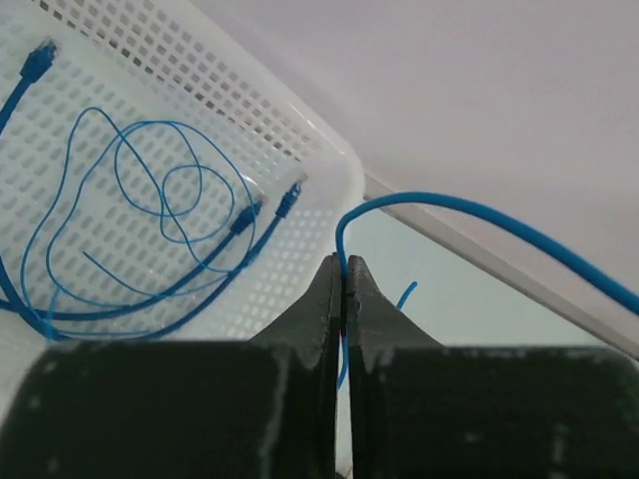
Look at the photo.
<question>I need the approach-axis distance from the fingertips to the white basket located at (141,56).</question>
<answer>22.7cm</answer>
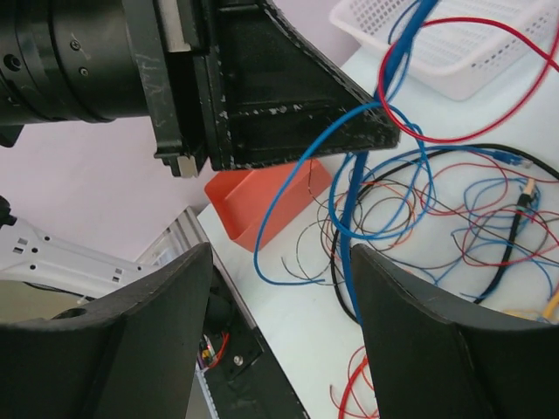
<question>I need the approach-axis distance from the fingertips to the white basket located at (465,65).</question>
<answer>33.0cm</answer>
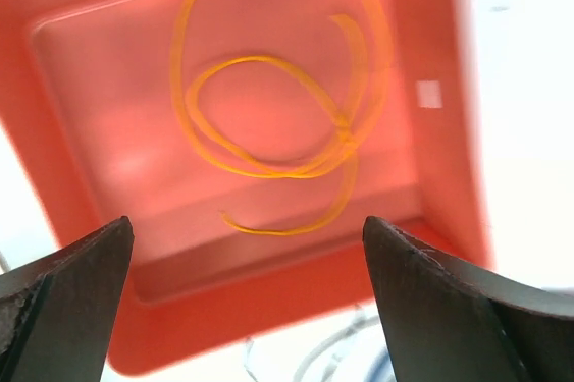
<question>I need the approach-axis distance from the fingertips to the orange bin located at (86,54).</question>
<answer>9.8cm</answer>
